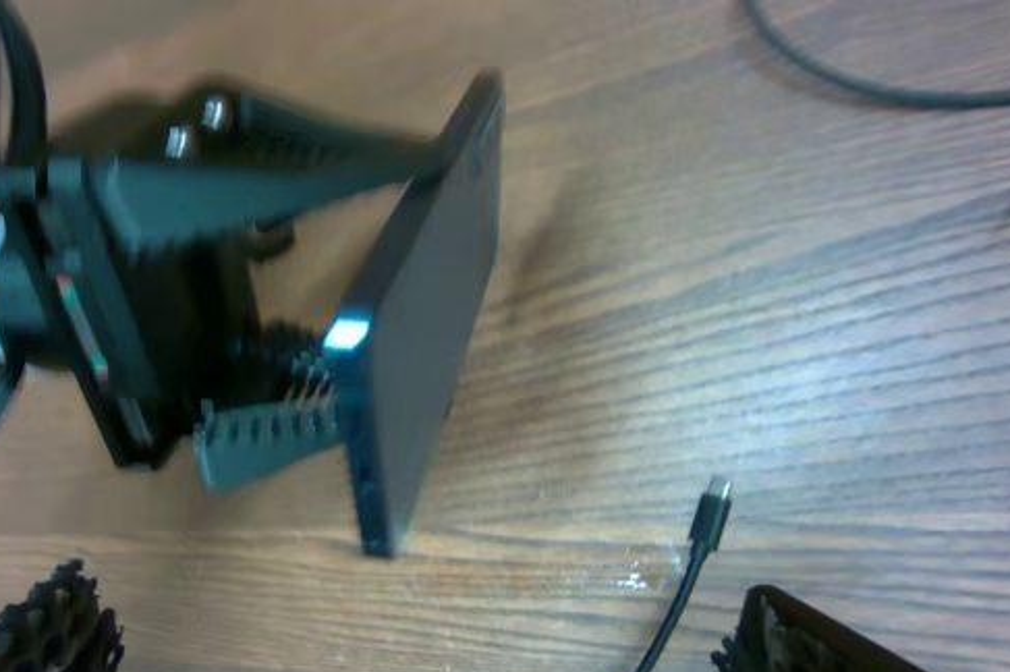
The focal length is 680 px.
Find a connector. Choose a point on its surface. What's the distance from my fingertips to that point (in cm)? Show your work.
Where the fingertips would meet: pixel (432, 618), depth ≈ 9.5 cm
Connector: pixel (714, 505), depth ≈ 27.1 cm
Forward = object depth - fingertip depth = 27.1 - 9.5 = 17.6 cm
Right of the fingertips ≈ 11.4 cm
Down from the fingertips ≈ 1.9 cm
Distance = √(forward² + right² + down²) = √(17.6² + 11.4² + 1.9²) = 21.1 cm
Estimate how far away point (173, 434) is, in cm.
20.8
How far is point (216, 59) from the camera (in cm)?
47.2
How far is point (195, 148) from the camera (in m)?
0.153
